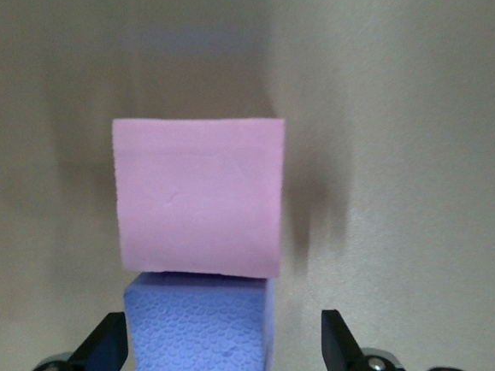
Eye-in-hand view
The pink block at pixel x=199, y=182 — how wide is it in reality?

6.0cm wide.

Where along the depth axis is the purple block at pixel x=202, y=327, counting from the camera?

I'd say 12.6cm.

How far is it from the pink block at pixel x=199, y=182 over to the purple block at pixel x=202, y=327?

Looks like 5.6cm.

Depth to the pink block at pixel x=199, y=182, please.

I'd say 11.9cm.

